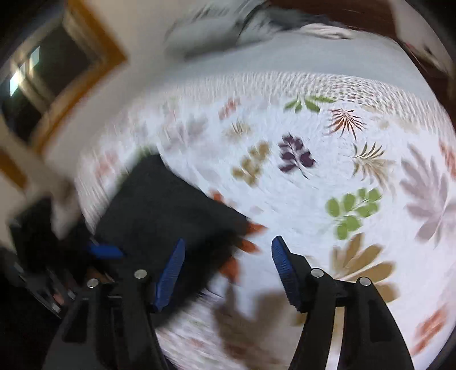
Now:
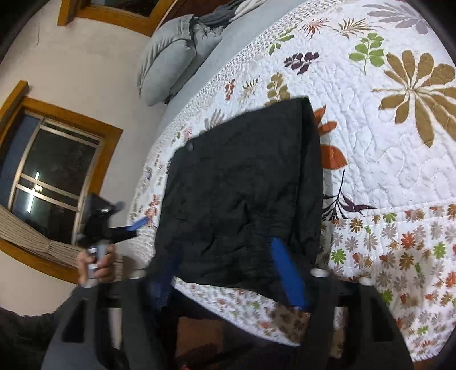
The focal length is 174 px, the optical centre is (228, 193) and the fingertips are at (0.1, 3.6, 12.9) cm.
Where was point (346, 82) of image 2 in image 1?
[301, 225]
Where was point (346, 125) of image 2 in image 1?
[262, 261]
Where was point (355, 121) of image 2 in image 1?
[270, 266]
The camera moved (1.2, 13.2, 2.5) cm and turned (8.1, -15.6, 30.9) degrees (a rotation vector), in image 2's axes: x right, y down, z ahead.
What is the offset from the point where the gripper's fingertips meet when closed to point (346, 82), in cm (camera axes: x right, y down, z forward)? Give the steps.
Match in image 1: (301, 225)
Lens distortion: too large to triangulate
Estimated depth ≈ 13.9 cm
Right of the camera ≈ 14.1 cm
Down from the camera ≈ -13.2 cm
Offset = (right, down, depth) - fingertips = (14.1, -13.2, 13.9) - (0.1, 3.6, 12.9) = (14.0, -16.8, 1.0) cm
Between the fingers? no
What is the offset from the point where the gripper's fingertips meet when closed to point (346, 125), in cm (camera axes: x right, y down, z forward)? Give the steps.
Match in image 1: (262, 261)
Lens distortion: too large to triangulate
Estimated depth ≈ 13.9 cm
Right of the camera ≈ 12.1 cm
Down from the camera ≈ -7.0 cm
Offset = (right, down, depth) - fingertips = (12.1, -7.0, 13.9) - (0.1, 3.6, 12.9) = (12.0, -10.6, 1.0) cm
Between the fingers? no
